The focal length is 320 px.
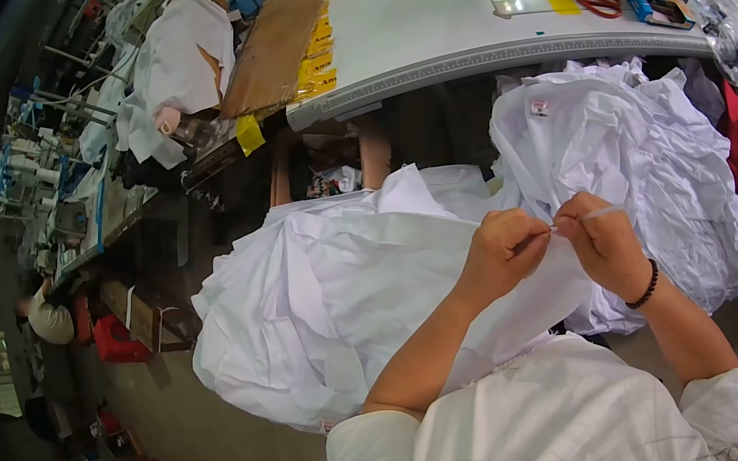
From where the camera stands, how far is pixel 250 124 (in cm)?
75.3

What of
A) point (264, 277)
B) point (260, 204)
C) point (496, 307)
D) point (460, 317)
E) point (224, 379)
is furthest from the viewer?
point (260, 204)

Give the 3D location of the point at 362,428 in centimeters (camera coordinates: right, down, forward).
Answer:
(-1.5, 21.6, 30.3)

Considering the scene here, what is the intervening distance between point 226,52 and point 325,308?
784 millimetres

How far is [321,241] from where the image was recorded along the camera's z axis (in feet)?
2.22

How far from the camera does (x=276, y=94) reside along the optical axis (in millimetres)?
704

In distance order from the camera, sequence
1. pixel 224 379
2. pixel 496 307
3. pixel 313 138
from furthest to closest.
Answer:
pixel 313 138, pixel 224 379, pixel 496 307

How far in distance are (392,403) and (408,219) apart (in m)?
0.29

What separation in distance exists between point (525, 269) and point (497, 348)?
127mm

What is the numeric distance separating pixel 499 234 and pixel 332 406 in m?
0.44

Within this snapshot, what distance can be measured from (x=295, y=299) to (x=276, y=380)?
167 millimetres

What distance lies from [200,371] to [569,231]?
73.0 centimetres

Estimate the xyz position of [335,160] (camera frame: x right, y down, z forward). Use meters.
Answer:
(-0.102, -0.206, 0.923)

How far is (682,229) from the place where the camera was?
0.40 m

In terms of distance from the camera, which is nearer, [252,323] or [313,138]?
[252,323]

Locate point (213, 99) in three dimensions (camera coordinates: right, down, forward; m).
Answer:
(-0.432, -0.352, 0.734)

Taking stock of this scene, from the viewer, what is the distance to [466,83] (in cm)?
112.2

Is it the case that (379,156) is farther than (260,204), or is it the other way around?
(260,204)

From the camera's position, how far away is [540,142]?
1.654 ft

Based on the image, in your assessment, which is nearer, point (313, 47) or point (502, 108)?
point (502, 108)

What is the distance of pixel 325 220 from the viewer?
2.397ft

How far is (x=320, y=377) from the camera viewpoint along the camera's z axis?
0.58 m

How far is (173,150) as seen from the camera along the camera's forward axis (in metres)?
0.76
